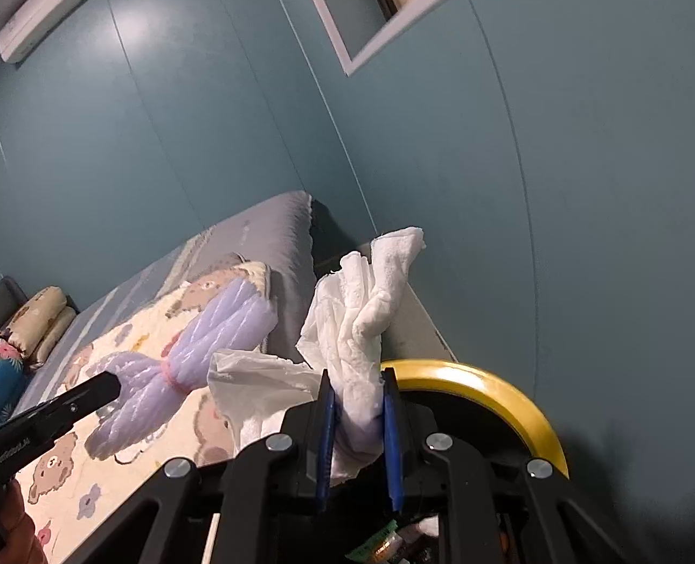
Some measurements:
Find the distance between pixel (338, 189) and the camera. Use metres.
1.738
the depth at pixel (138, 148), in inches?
56.9
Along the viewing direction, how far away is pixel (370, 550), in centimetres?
29.0
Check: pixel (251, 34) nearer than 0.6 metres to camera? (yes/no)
no
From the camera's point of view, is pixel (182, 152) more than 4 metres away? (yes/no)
no
